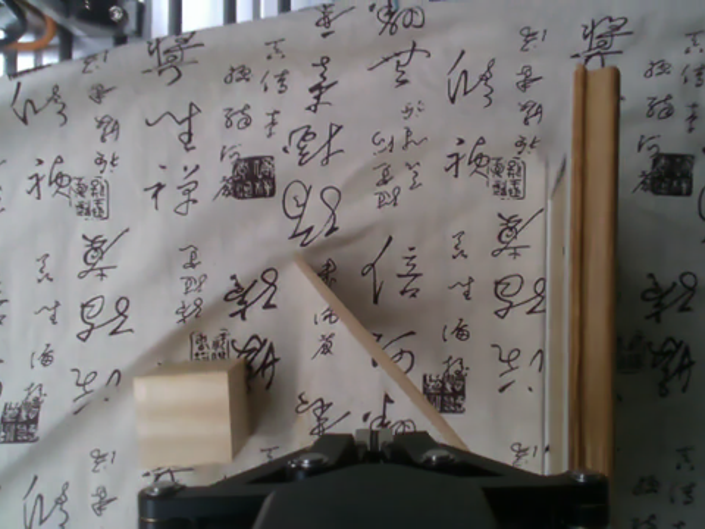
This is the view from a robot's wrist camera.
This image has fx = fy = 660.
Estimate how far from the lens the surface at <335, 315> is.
47.5 centimeters
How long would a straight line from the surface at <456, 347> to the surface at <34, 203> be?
31.8 centimeters
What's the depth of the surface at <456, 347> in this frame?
47.7 centimeters
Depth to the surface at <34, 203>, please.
48.7 centimeters
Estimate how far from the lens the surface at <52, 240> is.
48.6 centimeters
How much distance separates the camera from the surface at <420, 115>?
47.5 centimeters
